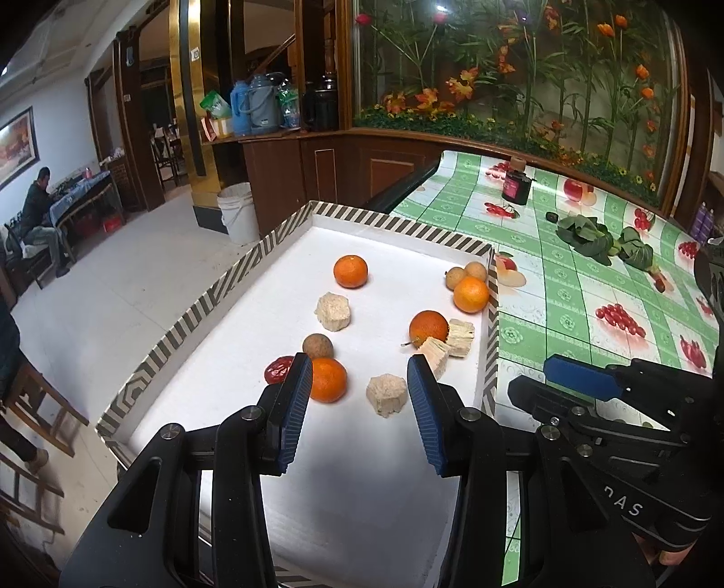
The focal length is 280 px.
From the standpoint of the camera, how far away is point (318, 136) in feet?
4.100

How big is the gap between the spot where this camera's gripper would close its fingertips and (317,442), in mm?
71

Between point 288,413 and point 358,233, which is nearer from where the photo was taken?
point 288,413

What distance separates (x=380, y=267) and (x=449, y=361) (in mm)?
129

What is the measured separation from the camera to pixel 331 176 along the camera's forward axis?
1426 mm

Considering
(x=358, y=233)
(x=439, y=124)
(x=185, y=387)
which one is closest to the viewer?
(x=185, y=387)

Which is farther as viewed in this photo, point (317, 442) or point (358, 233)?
point (358, 233)

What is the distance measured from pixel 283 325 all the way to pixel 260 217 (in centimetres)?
163.9

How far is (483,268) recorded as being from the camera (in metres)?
0.268

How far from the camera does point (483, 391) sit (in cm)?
17.1

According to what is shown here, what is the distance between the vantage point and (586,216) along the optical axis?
45.7 centimetres

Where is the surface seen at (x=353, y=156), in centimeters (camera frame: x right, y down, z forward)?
(-2.7, -73.8, 134.7)

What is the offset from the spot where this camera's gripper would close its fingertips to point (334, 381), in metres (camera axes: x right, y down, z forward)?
(-0.016, 0.020, 0.042)

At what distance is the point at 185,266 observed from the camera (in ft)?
5.485

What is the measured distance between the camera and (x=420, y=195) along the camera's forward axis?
474 mm

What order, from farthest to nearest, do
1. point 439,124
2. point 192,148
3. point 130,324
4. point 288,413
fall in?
1. point 192,148
2. point 130,324
3. point 439,124
4. point 288,413

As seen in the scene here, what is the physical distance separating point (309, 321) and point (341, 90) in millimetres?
1385

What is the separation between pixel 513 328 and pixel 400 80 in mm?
1372

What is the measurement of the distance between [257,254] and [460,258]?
21.8 cm

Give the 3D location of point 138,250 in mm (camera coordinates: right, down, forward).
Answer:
(-1991, -410, 1915)

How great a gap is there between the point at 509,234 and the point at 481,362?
26.5 centimetres

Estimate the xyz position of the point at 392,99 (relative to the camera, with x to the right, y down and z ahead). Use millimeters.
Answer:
(171, -983, 1142)

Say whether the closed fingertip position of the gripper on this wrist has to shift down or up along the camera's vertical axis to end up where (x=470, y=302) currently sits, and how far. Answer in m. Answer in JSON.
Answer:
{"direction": "up", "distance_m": 0.029}

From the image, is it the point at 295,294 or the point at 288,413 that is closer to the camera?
the point at 288,413

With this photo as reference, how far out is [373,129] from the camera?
1.226 meters

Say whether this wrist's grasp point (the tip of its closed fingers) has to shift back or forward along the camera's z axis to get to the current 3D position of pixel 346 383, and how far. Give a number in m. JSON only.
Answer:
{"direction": "forward", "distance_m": 0.051}

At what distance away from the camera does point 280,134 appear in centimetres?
126.4
